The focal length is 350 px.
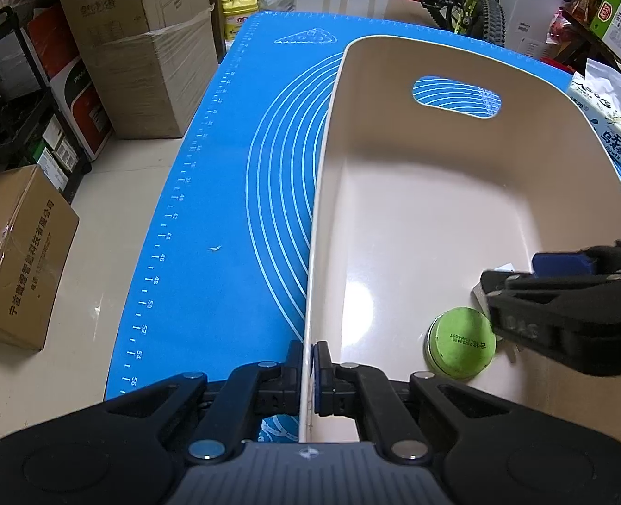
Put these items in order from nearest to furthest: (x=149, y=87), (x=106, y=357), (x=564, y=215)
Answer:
(x=564, y=215)
(x=106, y=357)
(x=149, y=87)

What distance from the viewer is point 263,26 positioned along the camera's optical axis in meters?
0.44

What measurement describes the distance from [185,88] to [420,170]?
838 millimetres

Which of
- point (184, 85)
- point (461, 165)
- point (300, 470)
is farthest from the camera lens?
point (184, 85)

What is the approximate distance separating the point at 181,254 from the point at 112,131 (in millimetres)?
986

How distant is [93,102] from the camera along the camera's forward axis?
819 millimetres

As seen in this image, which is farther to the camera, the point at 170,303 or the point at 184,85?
the point at 184,85

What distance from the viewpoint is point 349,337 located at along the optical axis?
227 mm

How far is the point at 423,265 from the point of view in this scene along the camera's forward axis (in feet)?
0.84

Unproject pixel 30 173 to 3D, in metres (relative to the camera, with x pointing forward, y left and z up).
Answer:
(0.594, 0.652, 0.191)

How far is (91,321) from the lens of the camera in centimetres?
67.4

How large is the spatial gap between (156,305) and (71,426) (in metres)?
0.20

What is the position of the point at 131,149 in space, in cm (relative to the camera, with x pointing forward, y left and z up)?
(93.5, 55.3, 32.4)

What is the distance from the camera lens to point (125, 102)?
82.4cm

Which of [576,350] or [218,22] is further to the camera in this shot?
[218,22]

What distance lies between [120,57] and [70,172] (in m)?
0.37

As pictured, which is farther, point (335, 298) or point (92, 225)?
point (92, 225)

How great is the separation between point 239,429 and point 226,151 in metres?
0.29

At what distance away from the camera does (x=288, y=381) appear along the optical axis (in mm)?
104

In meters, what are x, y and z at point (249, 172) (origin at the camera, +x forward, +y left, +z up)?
(0.299, 0.054, 0.071)

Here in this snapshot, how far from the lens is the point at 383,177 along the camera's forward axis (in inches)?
11.66

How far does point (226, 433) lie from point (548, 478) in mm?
62

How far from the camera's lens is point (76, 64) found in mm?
686
